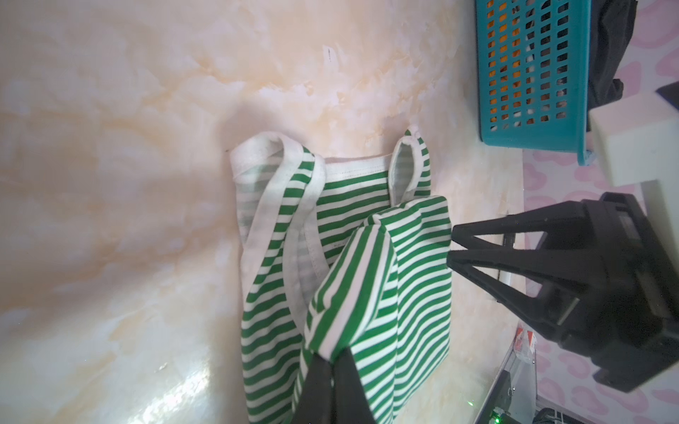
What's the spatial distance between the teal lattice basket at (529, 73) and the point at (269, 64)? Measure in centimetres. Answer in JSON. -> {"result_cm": 28.4}
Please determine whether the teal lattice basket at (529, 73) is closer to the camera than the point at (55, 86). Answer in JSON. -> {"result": false}
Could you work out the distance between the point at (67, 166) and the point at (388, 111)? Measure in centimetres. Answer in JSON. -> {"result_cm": 20.7}
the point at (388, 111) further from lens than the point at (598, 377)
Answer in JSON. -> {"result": true}
